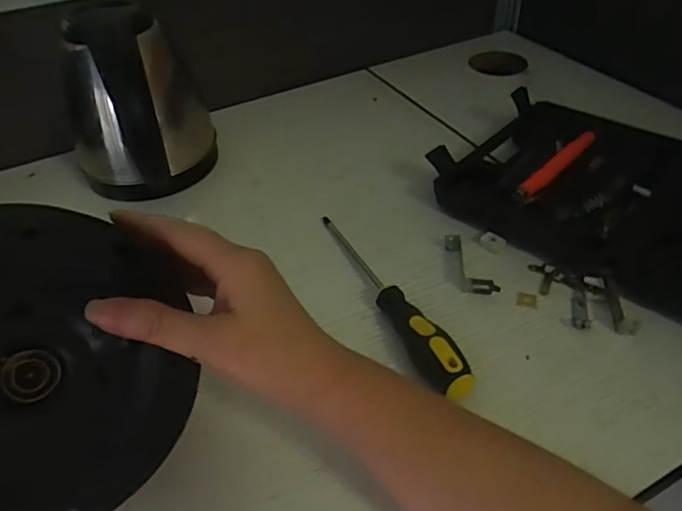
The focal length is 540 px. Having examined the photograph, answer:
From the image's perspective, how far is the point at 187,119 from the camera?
0.564 m

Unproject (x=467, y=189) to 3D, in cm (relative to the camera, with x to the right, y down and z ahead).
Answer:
(11.8, -6.2, 50.8)

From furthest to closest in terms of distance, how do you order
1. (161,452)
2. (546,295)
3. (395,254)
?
1. (395,254)
2. (546,295)
3. (161,452)

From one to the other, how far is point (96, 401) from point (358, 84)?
1.920ft

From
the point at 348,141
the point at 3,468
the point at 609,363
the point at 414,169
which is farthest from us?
the point at 348,141

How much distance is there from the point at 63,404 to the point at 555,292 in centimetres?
35.4

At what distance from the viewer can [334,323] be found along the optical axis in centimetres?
43.3

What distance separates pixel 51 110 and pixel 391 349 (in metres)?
0.442

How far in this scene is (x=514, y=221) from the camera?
49.0cm

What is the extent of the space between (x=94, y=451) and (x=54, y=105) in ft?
1.449

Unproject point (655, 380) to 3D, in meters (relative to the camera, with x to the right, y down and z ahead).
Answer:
(0.212, 0.084, 0.366)

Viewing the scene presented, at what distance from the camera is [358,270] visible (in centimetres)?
46.2

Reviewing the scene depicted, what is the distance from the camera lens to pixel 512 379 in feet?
1.234

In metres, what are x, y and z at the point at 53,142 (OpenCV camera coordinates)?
(-0.309, -0.122, 0.582)

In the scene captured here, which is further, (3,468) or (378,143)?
(378,143)

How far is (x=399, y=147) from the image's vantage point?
61.0 centimetres

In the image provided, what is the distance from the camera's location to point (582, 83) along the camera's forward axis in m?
0.694

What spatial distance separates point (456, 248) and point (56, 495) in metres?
0.341

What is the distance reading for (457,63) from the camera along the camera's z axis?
2.591 ft

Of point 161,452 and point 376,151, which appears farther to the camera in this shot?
point 376,151

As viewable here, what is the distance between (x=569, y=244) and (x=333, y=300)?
0.682 feet

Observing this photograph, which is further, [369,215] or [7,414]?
[369,215]

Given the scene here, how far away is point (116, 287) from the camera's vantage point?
260 mm
